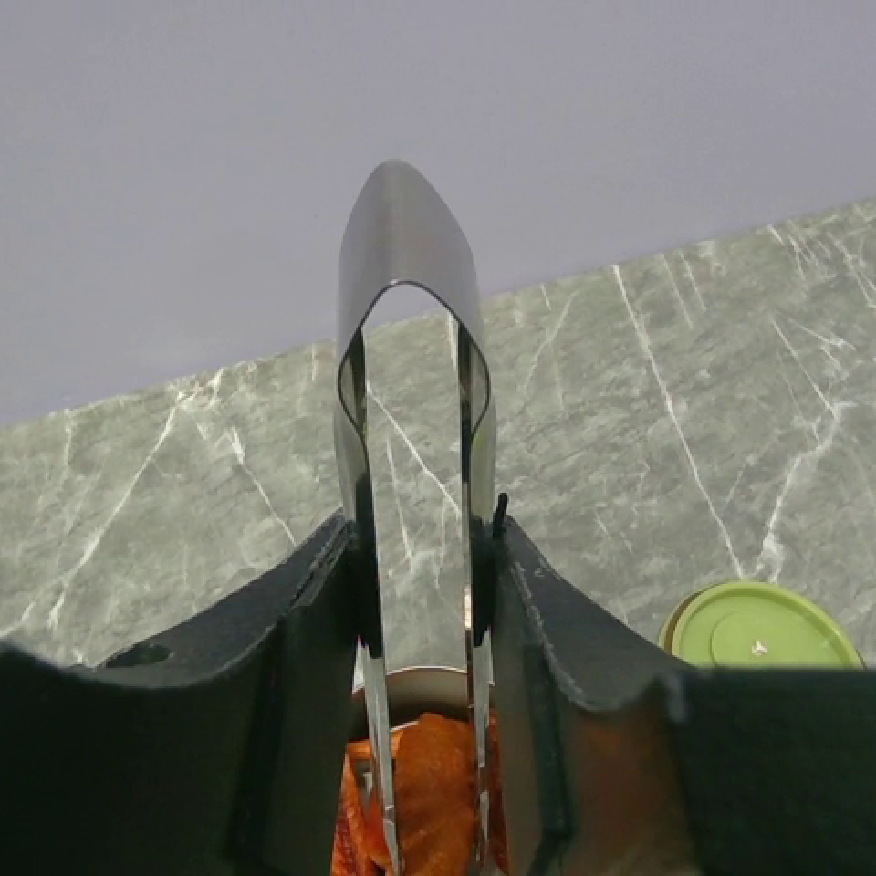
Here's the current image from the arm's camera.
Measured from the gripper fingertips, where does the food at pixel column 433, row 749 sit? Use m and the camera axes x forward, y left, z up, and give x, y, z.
(0.166, 0.005, -0.118)

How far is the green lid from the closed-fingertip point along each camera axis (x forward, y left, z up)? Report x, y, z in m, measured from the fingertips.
(0.252, -0.166, -0.083)

